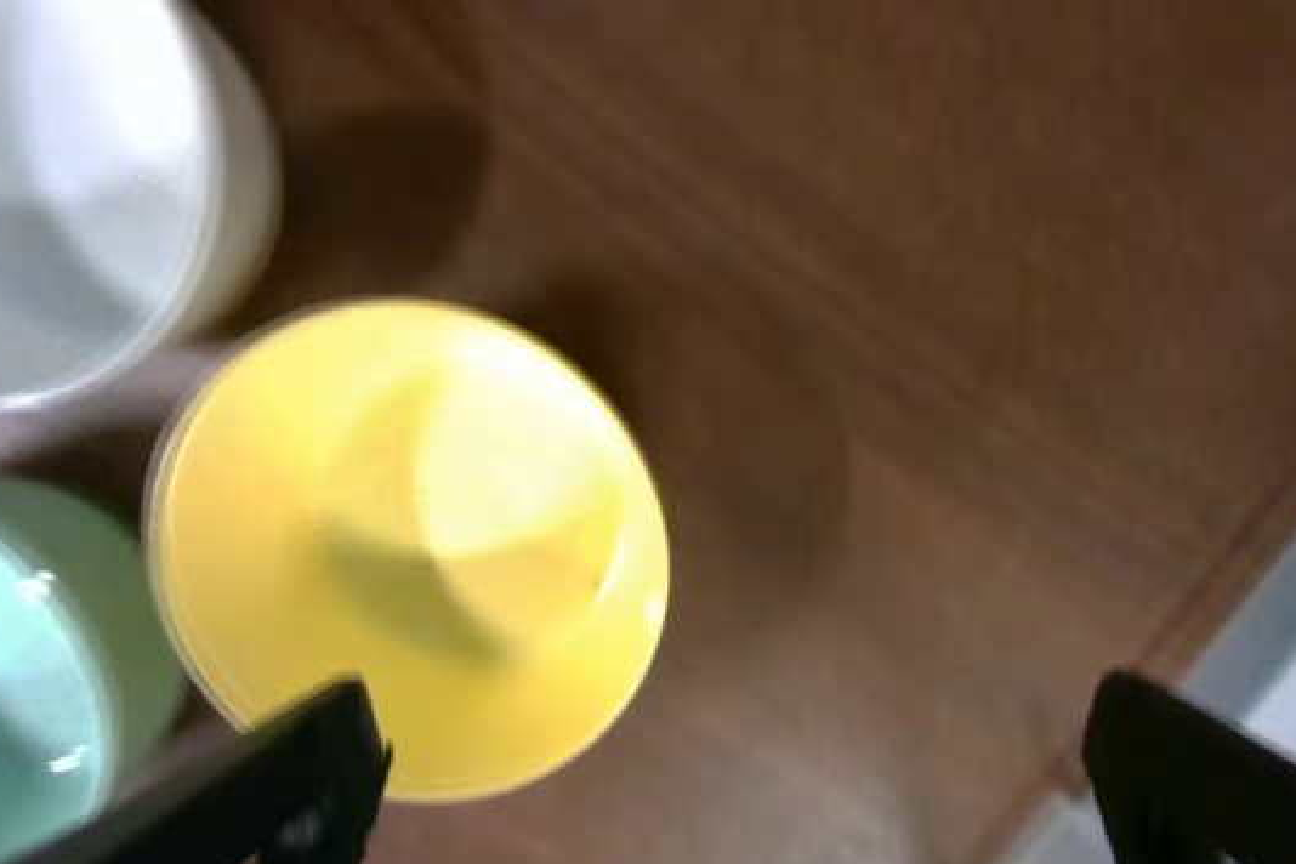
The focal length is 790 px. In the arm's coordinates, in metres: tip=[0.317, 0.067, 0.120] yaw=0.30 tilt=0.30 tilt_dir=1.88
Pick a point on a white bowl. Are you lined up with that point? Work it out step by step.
White bowl: at (122, 183)
Going straight down, the gripper lands at: (739, 486)
Error right in the image ~ -0.168 m
Error up in the image ~ 0.081 m
Image right, in the arm's axes = (cos(yaw), sin(yaw)) = (cos(0.30), sin(0.30)) = (0.955, 0.296)
Image up, in the arm's axes = (-sin(yaw), cos(yaw)) = (-0.296, 0.955)
Move = error right * image right + error up * image up = -0.168 * (0.955, 0.296) + 0.081 * (-0.296, 0.955) = (-0.184, 0.028) m
New position = tip + move = (0.317, 0.067) + (-0.184, 0.028) = (0.133, 0.095) m
Length of the move = sqrt((-0.184)**2 + 0.028**2) = 0.186 m
Lined up (within 0.02 m)? 0.186 >= 0.02, so no
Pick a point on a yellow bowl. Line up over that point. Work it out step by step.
Yellow bowl: at (408, 525)
Going straight down, the gripper lands at: (739, 486)
Error right in the image ~ -0.094 m
Error up in the image ~ -0.012 m
Image right, in the arm's axes = (cos(yaw), sin(yaw)) = (cos(0.30), sin(0.30)) = (0.955, 0.296)
Image up, in the arm's axes = (-sin(yaw), cos(yaw)) = (-0.296, 0.955)
Move = error right * image right + error up * image up = -0.094 * (0.955, 0.296) + (-0.012) * (-0.296, 0.955) = (-0.086, -0.039) m
New position = tip + move = (0.317, 0.067) + (-0.086, -0.039) = (0.231, 0.028) m
Length of the move = sqrt((-0.086)**2 + (-0.039)**2) = 0.094 m
Lined up already (within 0.02 m)? 0.094 >= 0.02, so no
